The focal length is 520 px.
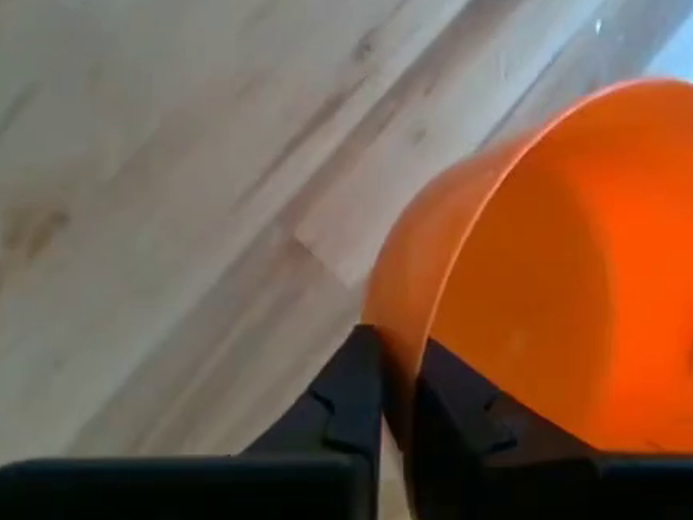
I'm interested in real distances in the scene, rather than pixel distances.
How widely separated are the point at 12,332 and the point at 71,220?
0.036m

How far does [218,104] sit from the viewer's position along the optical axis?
5.88 inches

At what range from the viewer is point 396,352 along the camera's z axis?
0.091 metres

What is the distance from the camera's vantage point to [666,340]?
0.141 meters

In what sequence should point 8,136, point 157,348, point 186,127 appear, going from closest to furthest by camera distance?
1. point 8,136
2. point 186,127
3. point 157,348

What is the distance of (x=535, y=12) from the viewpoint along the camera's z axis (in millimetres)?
197

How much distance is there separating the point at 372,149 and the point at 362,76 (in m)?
0.025

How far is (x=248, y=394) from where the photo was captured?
0.194m

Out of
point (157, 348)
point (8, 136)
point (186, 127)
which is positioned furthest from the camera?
point (157, 348)

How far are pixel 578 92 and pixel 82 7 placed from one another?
193 millimetres

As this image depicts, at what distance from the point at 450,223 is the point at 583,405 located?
0.270ft

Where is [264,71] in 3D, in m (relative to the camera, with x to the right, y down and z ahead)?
(-0.024, -0.056, 0.153)

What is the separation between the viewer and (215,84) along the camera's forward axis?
0.481ft

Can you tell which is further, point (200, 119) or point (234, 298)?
point (234, 298)

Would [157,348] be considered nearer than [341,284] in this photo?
Yes

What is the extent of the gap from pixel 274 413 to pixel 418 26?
15.1cm

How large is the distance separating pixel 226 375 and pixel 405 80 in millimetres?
121

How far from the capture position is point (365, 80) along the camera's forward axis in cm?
17.1

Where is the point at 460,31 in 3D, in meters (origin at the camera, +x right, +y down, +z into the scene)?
(0.040, -0.081, 0.183)

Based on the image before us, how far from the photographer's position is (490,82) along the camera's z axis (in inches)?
7.81

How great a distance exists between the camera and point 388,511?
269mm

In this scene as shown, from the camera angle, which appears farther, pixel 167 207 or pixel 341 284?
pixel 341 284

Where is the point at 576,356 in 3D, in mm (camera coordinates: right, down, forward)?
(63, 26, 143)
